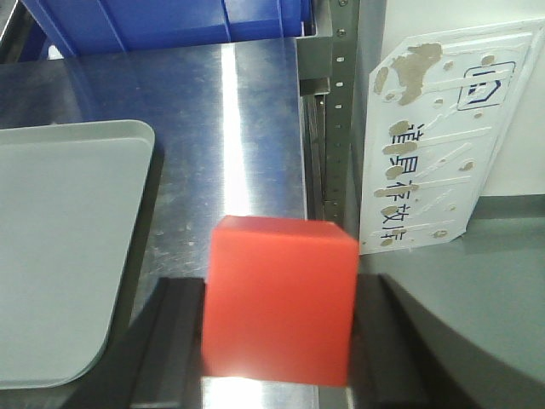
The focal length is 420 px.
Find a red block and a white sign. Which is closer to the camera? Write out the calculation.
Red block: pixel (281, 287), depth ≈ 9.4 cm
White sign: pixel (445, 93), depth ≈ 79.7 cm
Compare the depths: 9.4 < 79.7
Closer: red block
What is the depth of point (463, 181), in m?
0.983
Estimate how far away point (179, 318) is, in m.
0.094
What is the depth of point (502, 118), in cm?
85.9
